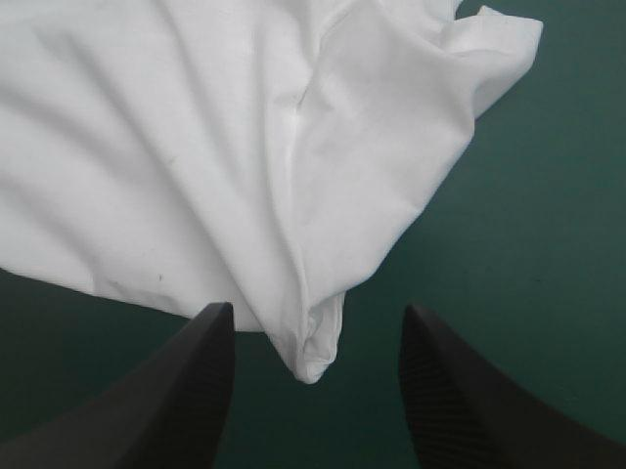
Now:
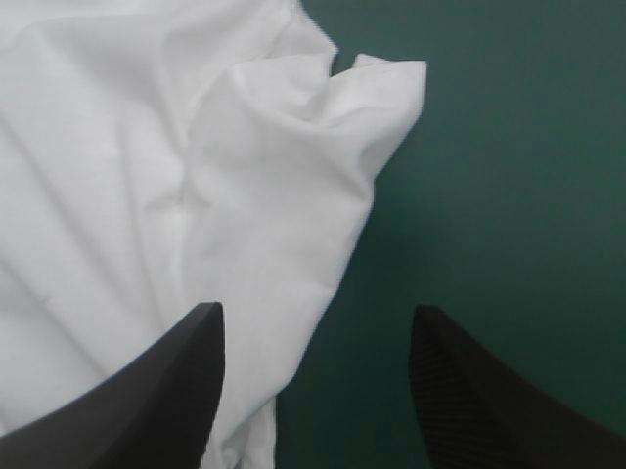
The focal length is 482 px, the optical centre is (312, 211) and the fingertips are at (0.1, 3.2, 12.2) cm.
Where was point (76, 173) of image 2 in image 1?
[216, 59]
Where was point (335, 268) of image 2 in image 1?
[426, 190]
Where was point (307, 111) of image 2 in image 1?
[437, 40]
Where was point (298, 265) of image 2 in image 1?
[394, 181]
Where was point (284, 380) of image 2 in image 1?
[365, 275]
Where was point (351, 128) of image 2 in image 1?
[474, 62]
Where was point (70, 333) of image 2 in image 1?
[183, 197]
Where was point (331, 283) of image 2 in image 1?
[418, 203]
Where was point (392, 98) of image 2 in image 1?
[510, 46]
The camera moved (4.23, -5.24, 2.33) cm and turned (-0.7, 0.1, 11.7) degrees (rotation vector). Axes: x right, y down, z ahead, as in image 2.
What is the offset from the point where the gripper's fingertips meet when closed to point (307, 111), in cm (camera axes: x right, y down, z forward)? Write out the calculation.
In image 1: (437, 40)
Lens distortion: small
Corrected for the turn = (437, 40) rotated by (0.7, -0.1, -11.7) degrees = (399, 12)
Shift in y = 12 - 111 = -99 px
Pixels from centre = 12 - 211 = -199 px
Depth = (focal length × move down - pixels from centre × move ahead) / shift = (482 × (-5.24) - (-199) × 2.33) / (-99) = (-2525.68 - (-463.67)) / (-99) = -2062.01 / (-99) = 20.8 cm
Right of the camera = (x - centre x) × depth / focal length = (307 - 312) × 20.8 / 482 = -0.2 cm
Down from the camera = (y - centre y) × depth / focal length = (111 - 211) × 20.8 / 482 = -4.3 cm
Offset = (right, down, depth) - fingertips = (-0.2, -4.3, 20.8) - (0.1, 3.2, 12.2) = (-0.3, -7.5, 8.6) cm
If I closed now, would that point be between the fingertips? no
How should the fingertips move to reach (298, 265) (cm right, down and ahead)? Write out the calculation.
In image 1: (394, 181)
Lens distortion: small
Corrected for the turn = (394, 181) rotated by (0.7, -0.1, -11.7) degrees = (385, 159)
Shift in y = 159 - 265 = -106 px
Pixels from centre = 159 - 211 = -52 px
Depth = (focal length × move down - pixels from centre × move ahead) / shift = (482 × (-5.24) - (-52) × 2.33) / (-106) = (-2525.68 - (-121.16)) / (-106) = -2404.52 / (-106) = 22.7 cm
Right of the camera = (x - centre x) × depth / focal length = (298 - 312) × 22.7 / 482 = -0.7 cm
Down from the camera = (y - centre y) × depth / focal length = (265 - 211) × 22.7 / 482 = 2.5 cm
Offset = (right, down, depth) - fingertips = (-0.7, 2.5, 22.7) - (0.1, 3.2, 12.2) = (-0.8, -0.7, 10.5) cm
If I closed now, would that point be between the fingertips? no
